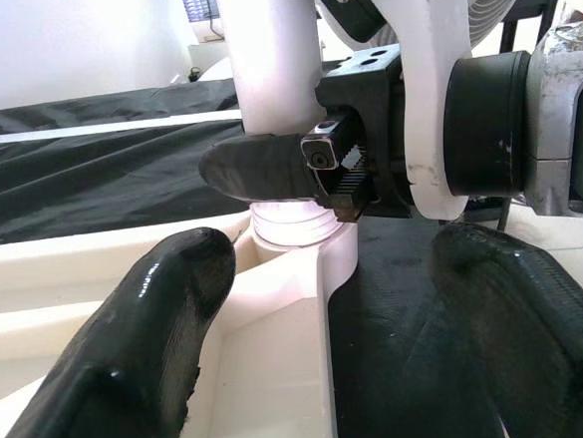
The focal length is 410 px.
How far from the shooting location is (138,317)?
0.207 ft

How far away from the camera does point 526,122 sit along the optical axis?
0.11 m

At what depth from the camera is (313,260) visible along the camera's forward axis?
22.3 cm

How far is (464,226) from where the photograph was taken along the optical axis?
0.290ft

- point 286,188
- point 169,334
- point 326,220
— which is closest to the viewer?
point 169,334

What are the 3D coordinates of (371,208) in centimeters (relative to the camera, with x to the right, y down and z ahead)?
(3.1, -0.4, 15.7)

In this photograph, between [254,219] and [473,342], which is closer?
[473,342]

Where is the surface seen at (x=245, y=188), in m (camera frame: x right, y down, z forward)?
(-0.020, -0.013, 0.176)

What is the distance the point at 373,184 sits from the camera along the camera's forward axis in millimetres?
143

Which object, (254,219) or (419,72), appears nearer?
(419,72)

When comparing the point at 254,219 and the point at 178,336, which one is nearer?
the point at 178,336

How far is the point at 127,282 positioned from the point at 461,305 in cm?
6.8

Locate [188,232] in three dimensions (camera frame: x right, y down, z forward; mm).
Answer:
(-23, 3, 90)

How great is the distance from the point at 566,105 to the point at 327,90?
0.228ft

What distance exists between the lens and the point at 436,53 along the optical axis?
0.364 feet

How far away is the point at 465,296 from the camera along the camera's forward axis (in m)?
0.09

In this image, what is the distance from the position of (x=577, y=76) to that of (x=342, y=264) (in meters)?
0.17

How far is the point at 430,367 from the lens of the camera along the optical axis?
8.51 inches

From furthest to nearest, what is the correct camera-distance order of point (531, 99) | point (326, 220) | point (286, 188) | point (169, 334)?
point (326, 220), point (286, 188), point (531, 99), point (169, 334)

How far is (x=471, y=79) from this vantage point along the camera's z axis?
4.55 inches

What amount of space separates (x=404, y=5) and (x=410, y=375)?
0.18 meters

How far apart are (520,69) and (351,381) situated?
17.3 centimetres
